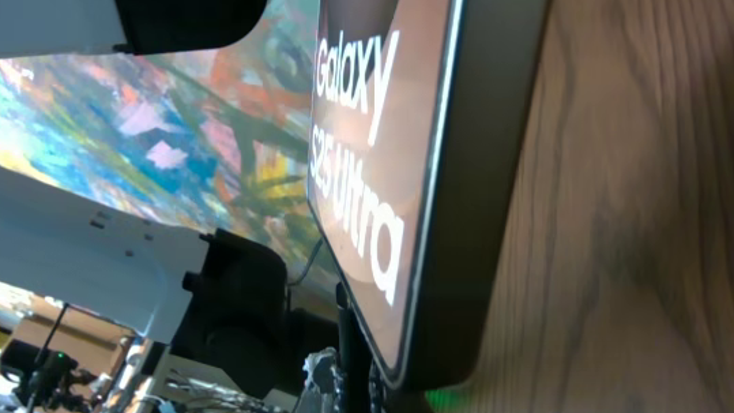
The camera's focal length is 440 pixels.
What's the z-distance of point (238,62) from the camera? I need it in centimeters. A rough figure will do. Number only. 89
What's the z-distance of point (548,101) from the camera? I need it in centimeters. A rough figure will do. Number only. 35
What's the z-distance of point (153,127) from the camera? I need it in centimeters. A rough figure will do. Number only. 112
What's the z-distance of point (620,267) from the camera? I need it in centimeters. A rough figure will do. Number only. 23
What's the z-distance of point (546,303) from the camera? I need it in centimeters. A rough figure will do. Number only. 26
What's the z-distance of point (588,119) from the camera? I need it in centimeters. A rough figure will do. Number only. 31
